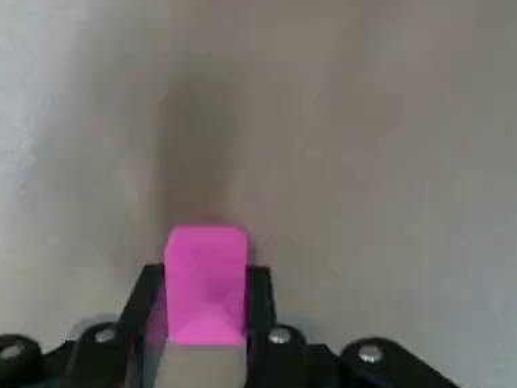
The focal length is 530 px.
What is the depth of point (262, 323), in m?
0.115
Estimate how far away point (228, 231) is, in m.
0.149
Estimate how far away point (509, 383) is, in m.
0.164
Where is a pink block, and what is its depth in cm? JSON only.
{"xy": [204, 257], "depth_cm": 14.6}
